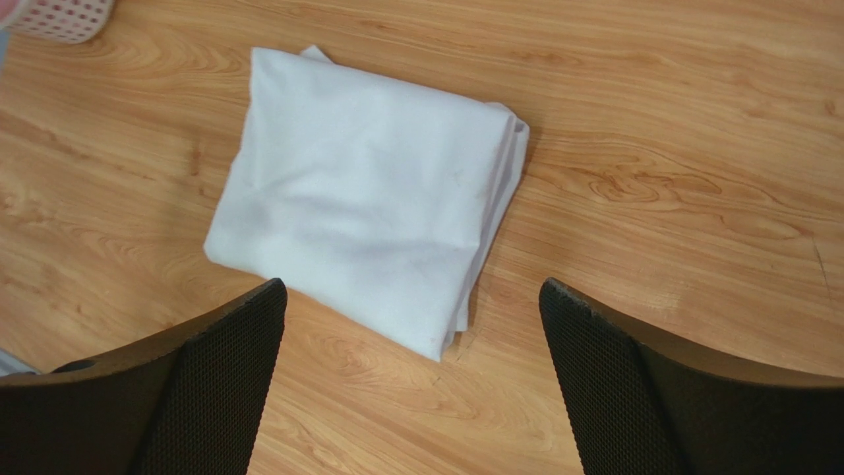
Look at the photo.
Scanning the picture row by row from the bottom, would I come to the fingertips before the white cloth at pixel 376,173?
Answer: yes
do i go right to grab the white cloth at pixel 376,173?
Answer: no
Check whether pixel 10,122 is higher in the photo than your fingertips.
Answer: yes
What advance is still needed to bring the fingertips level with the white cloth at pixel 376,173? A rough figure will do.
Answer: 16 cm
